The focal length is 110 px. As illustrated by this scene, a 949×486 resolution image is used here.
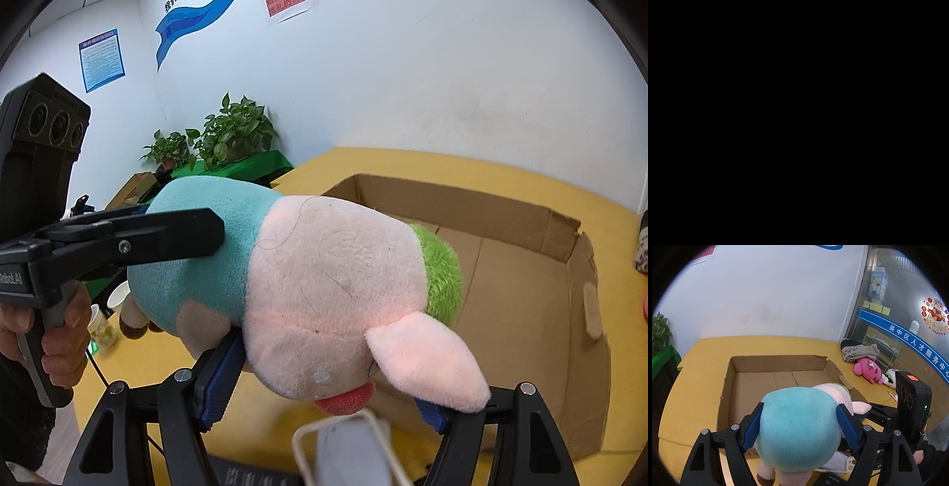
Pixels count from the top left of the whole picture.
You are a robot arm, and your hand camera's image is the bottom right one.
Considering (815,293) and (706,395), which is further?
(815,293)

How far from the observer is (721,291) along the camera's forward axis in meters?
0.48

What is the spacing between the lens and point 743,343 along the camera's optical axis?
659 mm

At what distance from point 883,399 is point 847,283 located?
101.1 centimetres

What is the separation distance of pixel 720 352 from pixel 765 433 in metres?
0.62

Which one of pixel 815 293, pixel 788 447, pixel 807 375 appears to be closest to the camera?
pixel 788 447

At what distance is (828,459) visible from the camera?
0.09 m

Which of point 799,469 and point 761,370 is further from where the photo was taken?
point 761,370

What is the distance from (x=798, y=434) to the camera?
3.20 inches

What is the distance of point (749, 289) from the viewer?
569 mm

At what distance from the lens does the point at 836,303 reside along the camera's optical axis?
86.0 centimetres

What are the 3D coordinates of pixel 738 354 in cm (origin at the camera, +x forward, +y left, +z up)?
(54.2, 33.3, 10.0)

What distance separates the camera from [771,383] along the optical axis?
1.379 feet

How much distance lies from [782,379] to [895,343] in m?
0.92

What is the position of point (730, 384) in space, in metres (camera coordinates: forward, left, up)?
(0.326, 0.235, -0.038)

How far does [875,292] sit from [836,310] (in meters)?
0.49

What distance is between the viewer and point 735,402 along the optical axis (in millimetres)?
311
